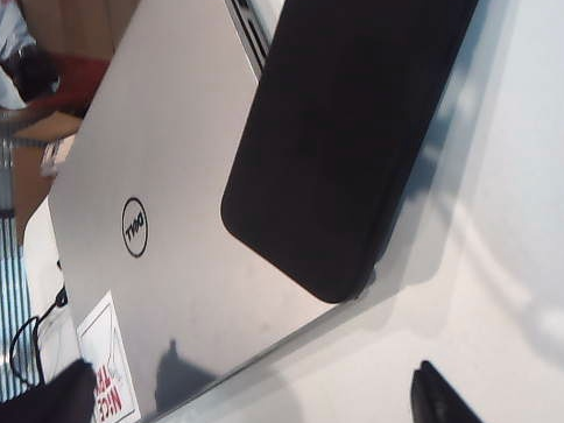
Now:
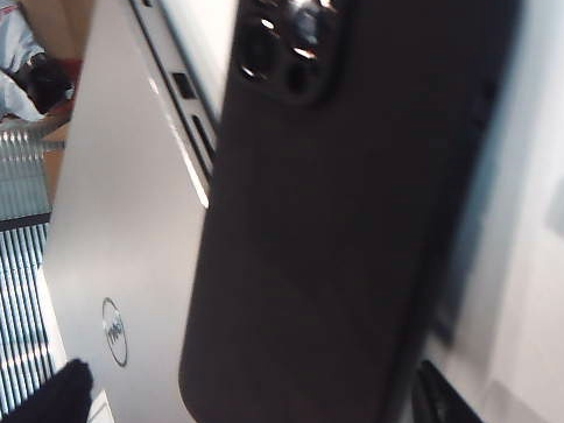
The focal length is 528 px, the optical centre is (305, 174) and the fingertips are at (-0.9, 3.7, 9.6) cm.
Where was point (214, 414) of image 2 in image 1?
[253, 224]
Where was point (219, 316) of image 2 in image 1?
[266, 148]
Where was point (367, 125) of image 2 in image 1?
out of view
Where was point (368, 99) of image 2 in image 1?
out of view
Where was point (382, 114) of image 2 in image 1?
out of view
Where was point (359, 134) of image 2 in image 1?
out of view
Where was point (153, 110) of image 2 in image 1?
[217, 15]
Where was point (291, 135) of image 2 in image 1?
[346, 1]
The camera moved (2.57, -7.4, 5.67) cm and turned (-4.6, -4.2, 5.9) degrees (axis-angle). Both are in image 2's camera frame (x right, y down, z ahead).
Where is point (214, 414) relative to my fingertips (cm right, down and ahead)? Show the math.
In image 1: (253, 224)
Lens distortion: small
With the camera's turn undone = (253, 224) rotated by (4.6, 4.2, -5.9) degrees = (295, 184)
Shift in y = 184 - 414 = -230 px
Pixels from centre = 184 - 174 = 10 px
Depth = (focal length * move down - pixels from centre * move ahead) / shift = (528 * (-7.4) - 10 * 5.67) / (-230) = (-3907.2 - 56.7) / (-230) = -3963.9 / (-230) = 17.2 cm
Right of the camera = (x - centre x) * depth / focal length = (214 - 305) * 17.2 / 528 = -3.0 cm
Down from the camera = (y - centre y) * depth / focal length = (414 - 174) * 17.2 / 528 = 7.8 cm
Offset = (right, down, depth) - fingertips = (-3.0, 7.8, 17.2) - (-0.9, 3.7, 9.6) = (-2.1, 4.1, 7.6) cm
Between the fingers? no
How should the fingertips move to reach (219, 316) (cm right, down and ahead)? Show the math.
In image 1: (266, 148)
Lens distortion: small
With the camera's turn undone = (266, 148) rotated by (4.6, 4.2, -5.9) degrees = (300, 108)
Shift in y = 108 - 316 = -208 px
Pixels from centre = 108 - 174 = -66 px
Depth = (focal length * move down - pixels from centre * move ahead) / shift = (528 * (-7.4) - (-66) * 5.67) / (-208) = (-3907.2 - (-374.22)) / (-208) = -3532.98 / (-208) = 17.0 cm
Right of the camera = (x - centre x) * depth / focal length = (219 - 305) * 17.0 / 528 = -2.8 cm
Down from the camera = (y - centre y) * depth / focal length = (316 - 174) * 17.0 / 528 = 4.6 cm
Offset = (right, down, depth) - fingertips = (-2.8, 4.6, 17.0) - (-0.9, 3.7, 9.6) = (-1.9, 0.9, 7.4) cm
Between the fingers? no
